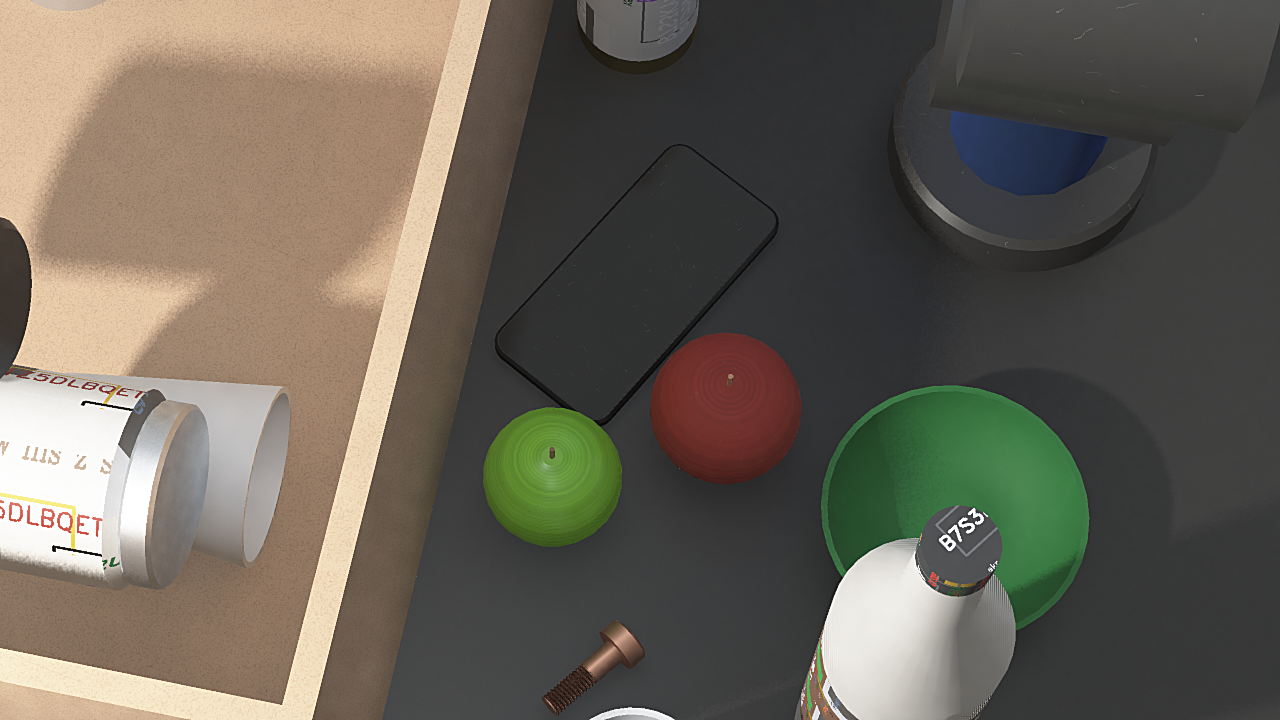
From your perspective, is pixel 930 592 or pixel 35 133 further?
pixel 35 133

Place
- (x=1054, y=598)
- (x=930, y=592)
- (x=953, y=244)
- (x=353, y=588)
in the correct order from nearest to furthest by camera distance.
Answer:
(x=930, y=592) < (x=353, y=588) < (x=1054, y=598) < (x=953, y=244)

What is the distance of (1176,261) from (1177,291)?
1.6cm

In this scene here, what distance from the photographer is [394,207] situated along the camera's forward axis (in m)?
1.33

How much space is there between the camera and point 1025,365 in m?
1.31

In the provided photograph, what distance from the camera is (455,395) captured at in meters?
1.28

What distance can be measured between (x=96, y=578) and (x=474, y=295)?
248 mm

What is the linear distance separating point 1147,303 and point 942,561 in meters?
0.41

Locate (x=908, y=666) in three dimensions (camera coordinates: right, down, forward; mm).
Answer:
(106, 121, 1036)

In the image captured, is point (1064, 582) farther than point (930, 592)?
Yes

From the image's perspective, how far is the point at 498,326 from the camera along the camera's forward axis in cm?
131.4

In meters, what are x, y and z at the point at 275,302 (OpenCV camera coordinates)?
(-0.182, -0.029, 1.312)

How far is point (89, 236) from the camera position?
4.339 ft

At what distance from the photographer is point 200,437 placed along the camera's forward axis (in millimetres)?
1166

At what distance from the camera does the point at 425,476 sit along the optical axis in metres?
1.23

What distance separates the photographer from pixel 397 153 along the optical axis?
52.88 inches

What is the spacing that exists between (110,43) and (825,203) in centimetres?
37.8
